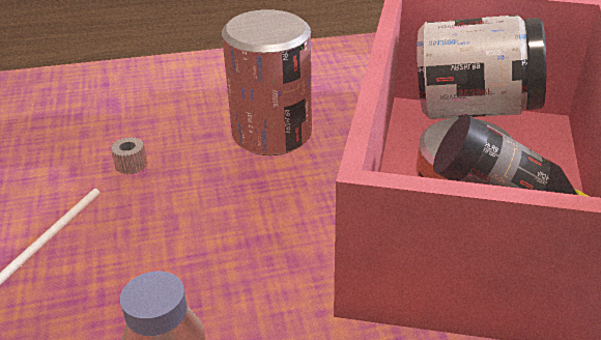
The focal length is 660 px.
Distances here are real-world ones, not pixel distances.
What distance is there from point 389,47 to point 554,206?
20.2 centimetres

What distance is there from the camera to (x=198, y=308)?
464 mm

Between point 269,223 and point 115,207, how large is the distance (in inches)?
4.99

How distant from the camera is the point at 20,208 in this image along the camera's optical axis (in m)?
0.551

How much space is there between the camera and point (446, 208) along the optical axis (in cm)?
37.5

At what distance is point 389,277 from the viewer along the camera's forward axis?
419 millimetres

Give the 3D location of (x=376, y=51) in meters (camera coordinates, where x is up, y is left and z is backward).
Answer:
(0.090, -0.058, -0.502)

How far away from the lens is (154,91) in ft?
2.262

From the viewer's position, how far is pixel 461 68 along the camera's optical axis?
0.535m

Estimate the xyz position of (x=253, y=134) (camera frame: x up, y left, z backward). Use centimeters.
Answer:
(3.1, 4.1, -58.4)

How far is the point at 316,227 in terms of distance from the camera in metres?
0.525

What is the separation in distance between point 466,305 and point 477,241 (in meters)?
0.057

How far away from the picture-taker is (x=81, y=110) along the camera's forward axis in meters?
0.664

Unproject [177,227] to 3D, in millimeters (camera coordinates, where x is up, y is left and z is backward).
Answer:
(-45, 96, -529)

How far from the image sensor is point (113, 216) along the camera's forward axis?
0.541 metres
